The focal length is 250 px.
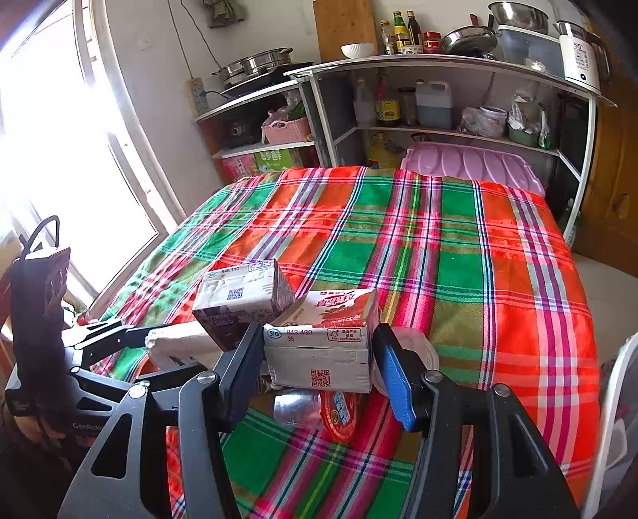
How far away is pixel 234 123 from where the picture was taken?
3.540 feet

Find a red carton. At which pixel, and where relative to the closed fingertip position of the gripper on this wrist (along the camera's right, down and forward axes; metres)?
(323, 343), offset (0.002, -0.004, -0.027)

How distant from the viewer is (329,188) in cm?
32.7

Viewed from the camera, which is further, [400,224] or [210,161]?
[210,161]

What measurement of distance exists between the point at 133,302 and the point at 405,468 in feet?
1.160

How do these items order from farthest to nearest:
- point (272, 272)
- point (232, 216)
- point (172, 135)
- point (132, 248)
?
point (132, 248), point (172, 135), point (232, 216), point (272, 272)

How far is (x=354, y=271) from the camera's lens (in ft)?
0.723

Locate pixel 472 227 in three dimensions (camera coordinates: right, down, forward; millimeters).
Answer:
(165, -44, 220)

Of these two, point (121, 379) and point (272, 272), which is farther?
point (121, 379)

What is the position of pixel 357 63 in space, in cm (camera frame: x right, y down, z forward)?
(13.4, -67.5, 58.9)

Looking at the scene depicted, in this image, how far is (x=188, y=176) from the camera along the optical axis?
112.2cm

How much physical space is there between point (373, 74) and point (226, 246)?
102.1 centimetres

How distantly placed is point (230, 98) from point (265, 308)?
1.248 m

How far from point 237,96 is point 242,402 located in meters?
1.188

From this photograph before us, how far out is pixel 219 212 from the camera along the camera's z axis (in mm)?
388

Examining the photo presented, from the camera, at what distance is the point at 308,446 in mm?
124

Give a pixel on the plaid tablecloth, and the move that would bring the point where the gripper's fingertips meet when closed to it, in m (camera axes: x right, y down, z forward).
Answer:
[459, 256], offset (0.130, -0.048, 0.071)

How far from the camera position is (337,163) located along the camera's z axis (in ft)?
3.081

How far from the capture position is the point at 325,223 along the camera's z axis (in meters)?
0.280
